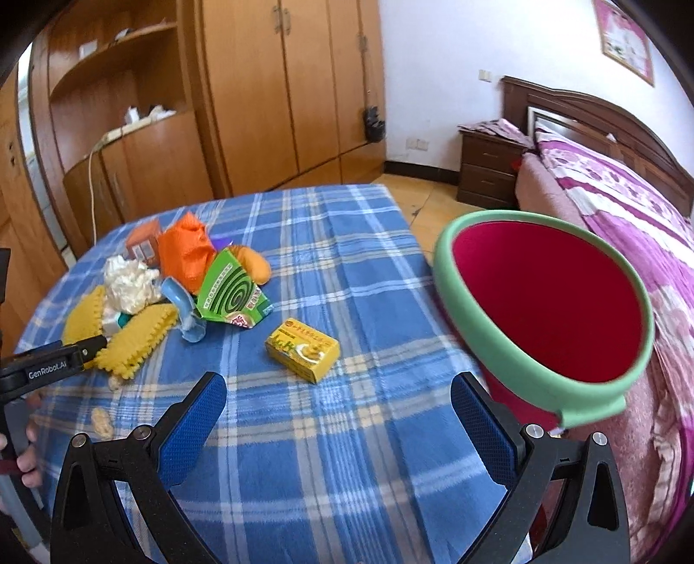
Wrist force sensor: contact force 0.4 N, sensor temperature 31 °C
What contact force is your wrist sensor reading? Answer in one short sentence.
My wrist sensor reads a contact force of 0.4 N.
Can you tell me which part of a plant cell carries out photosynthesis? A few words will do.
The chloroplast
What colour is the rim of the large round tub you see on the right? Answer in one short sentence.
The tub's rim is green.
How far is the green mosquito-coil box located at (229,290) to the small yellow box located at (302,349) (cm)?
8.7 cm.
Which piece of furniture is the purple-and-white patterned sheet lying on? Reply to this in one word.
Bed
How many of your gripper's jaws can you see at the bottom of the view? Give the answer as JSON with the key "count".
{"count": 2}
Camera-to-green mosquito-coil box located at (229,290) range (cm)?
20.3 cm.
